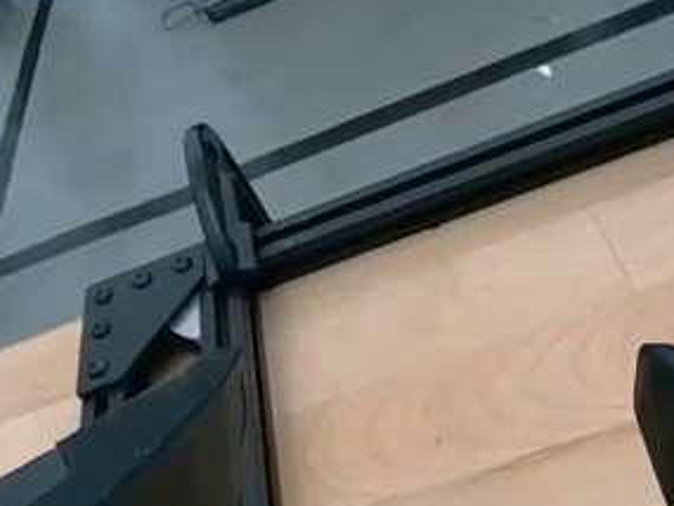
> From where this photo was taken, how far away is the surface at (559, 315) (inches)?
11.5 inches
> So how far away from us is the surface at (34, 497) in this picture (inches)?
2.5 inches
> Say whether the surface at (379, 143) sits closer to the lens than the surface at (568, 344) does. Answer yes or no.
no
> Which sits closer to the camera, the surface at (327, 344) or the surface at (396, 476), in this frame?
the surface at (396, 476)
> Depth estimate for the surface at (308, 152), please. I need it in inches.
67.6 inches
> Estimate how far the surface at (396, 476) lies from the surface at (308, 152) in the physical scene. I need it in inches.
58.1 inches
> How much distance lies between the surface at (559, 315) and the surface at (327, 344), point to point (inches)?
3.8 inches
